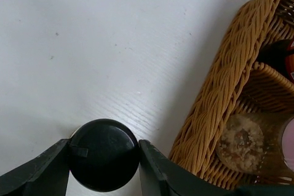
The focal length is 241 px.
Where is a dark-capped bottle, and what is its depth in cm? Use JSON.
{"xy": [104, 159], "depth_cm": 13.3}
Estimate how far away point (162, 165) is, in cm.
9.8
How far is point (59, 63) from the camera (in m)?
0.233
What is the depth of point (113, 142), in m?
0.134
